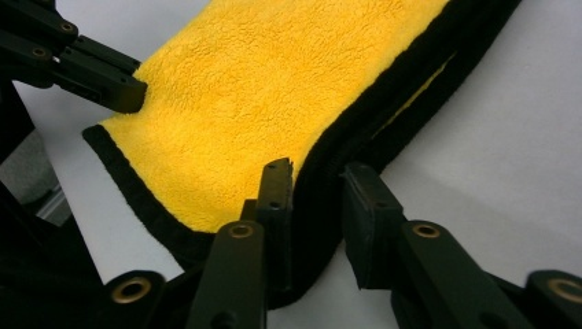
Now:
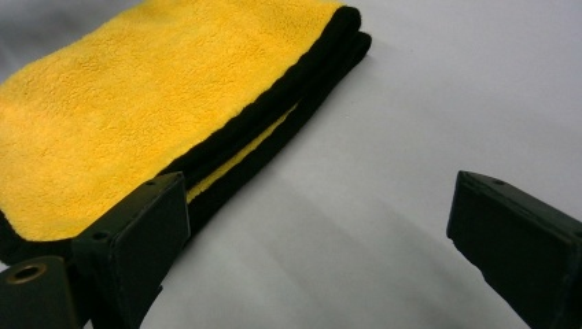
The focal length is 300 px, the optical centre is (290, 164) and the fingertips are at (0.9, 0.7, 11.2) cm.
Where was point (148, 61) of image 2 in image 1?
[263, 35]
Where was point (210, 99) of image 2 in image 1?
[351, 69]
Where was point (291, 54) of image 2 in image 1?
[435, 1]
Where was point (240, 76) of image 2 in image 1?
[380, 37]
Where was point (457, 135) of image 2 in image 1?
out of view
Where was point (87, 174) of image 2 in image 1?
[232, 168]
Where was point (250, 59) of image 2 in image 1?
[386, 17]
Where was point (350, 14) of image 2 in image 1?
out of view
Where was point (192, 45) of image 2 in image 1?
[312, 12]
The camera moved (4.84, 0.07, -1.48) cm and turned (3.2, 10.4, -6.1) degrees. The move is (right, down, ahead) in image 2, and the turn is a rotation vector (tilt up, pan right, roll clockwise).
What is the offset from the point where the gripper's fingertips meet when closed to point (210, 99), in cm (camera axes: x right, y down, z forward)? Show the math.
In image 1: (351, 69)
Lens distortion: small
Without the rotation = (351, 69) rotated by (-3.2, -10.4, 6.1) degrees = (304, 93)
Shift in x = 304 - 210 = 94 px
Pixels from centre = 304 - 290 = 14 px
Depth = (focal length * move right - pixels from centre * move ahead) / shift = (300 * 4.84 - 14 * (-1.48)) / 94 = (1452 - (-20.72)) / 94 = 1472.72 / 94 = 15.7 cm
Right of the camera = (x - centre x) * depth / focal length = (210 - 290) * 15.7 / 300 = -4.2 cm
Down from the camera = (y - centre y) * depth / focal length = (99 - 164) * 15.7 / 300 = -3.4 cm
From the fingertips = (right, down, depth) - fingertips = (-4.2, -3.4, 15.7) - (0.9, 0.7, 11.2) = (-5.1, -4.1, 4.5) cm
If I closed now, would that point be between the fingertips? no
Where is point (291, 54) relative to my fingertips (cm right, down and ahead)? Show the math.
In image 1: (435, 1)
Lens distortion: small
Without the rotation = (435, 1) rotated by (-3.2, -10.4, 6.1) degrees = (384, 44)
Shift in x = 384 - 291 = 93 px
Pixels from centre = 384 - 290 = 94 px
Depth = (focal length * move right - pixels from centre * move ahead) / shift = (300 * 4.84 - 94 * (-1.48)) / 93 = (1452 - (-139.12)) / 93 = 1591.12 / 93 = 17.1 cm
Right of the camera = (x - centre x) * depth / focal length = (291 - 290) * 17.1 / 300 = 0.1 cm
Down from the camera = (y - centre y) * depth / focal length = (54 - 164) * 17.1 / 300 = -6.3 cm
From the fingertips = (right, down, depth) - fingertips = (0.1, -6.3, 17.1) - (0.9, 0.7, 11.2) = (-0.8, -7.0, 5.9) cm
If I closed now, would that point be between the fingertips? no
